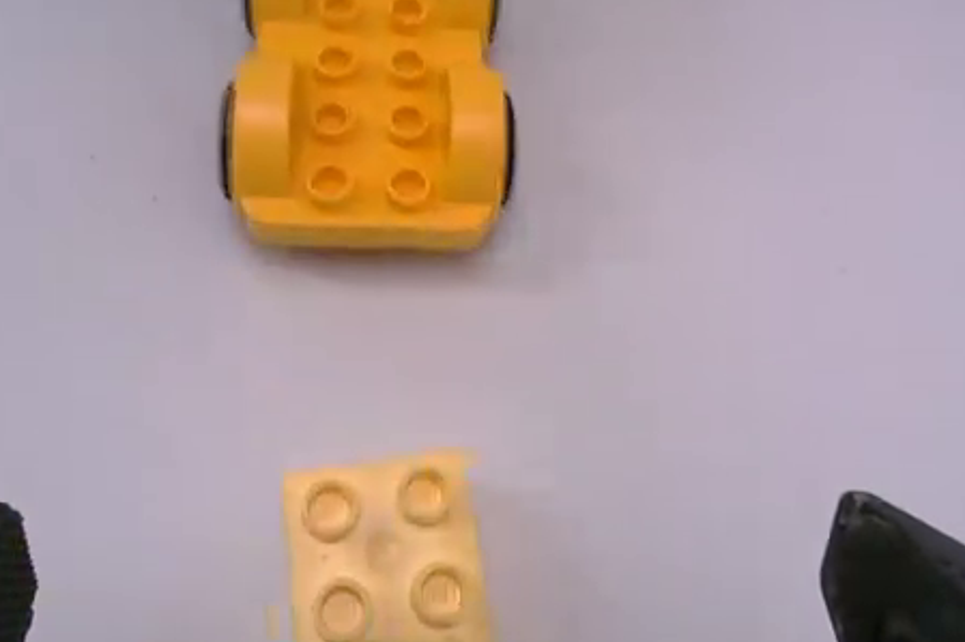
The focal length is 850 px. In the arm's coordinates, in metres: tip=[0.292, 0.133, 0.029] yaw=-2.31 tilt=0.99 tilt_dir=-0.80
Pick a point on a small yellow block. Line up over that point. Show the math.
Small yellow block: pixel (392, 574)
Where the gripper would land: (400, 602)
Offset right in the picture: about -0.001 m
Offset up in the picture: about 0.004 m
Picture right, in the arm's axes = (cos(yaw), sin(yaw)) = (cos(-2.31), sin(-2.31)) = (-0.674, -0.739)
Picture up, in the arm's axes = (-sin(yaw), cos(yaw)) = (0.739, -0.674)
Move = offset right * picture right + offset up * picture up = -0.001 * (-0.674, -0.739) + 0.004 * (0.739, -0.674) = (0.004, -0.002) m
New position = tip + move = (0.292, 0.133) + (0.004, -0.002) = (0.296, 0.131) m
Length of the move = sqrt(0.004^2 + (-0.002)^2) = 0.004 m
Lined up before moving (within 0.02 m)? 0.004 < 0.02, so yes
